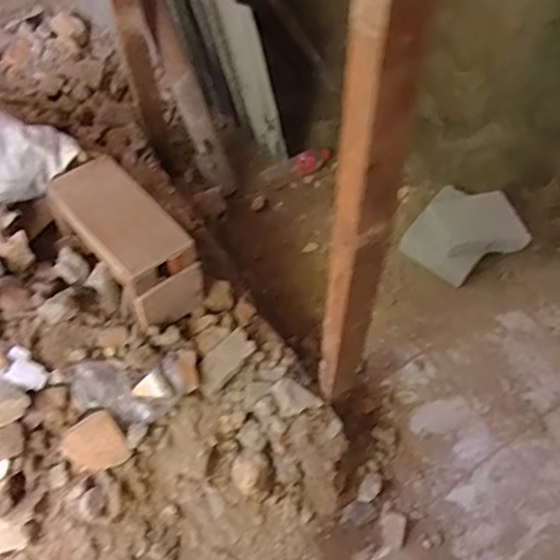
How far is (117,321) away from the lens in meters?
1.273

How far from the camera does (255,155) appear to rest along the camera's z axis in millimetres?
1865

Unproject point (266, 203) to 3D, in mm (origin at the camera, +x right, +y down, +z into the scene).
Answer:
(-40, -220, 1803)

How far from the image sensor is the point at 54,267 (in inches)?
51.76

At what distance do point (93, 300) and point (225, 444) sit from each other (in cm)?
40.6

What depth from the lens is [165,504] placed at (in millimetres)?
1252

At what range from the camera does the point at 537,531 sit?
1.325m

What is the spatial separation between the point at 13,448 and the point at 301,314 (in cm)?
74.6

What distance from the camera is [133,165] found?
5.274ft

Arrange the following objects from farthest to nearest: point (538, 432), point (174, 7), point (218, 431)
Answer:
point (174, 7) > point (538, 432) > point (218, 431)

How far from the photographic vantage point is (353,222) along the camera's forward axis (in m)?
0.786

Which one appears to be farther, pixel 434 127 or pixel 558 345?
pixel 434 127

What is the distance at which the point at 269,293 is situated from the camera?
5.336 ft

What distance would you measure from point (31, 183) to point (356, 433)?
91.1cm

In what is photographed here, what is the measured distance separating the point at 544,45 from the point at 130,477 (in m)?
1.415

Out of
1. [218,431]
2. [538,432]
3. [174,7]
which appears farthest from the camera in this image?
[174,7]

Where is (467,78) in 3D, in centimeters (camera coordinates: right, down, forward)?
(49.8, -53.3, 165.6)

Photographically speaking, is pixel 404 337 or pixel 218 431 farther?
pixel 404 337

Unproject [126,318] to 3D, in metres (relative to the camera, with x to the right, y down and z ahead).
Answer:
(-0.316, 0.080, 1.272)

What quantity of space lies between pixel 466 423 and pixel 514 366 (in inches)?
8.01

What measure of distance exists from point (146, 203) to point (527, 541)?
1.081m

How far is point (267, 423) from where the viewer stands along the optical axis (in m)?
1.256

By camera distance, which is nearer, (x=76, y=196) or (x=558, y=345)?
(x=76, y=196)
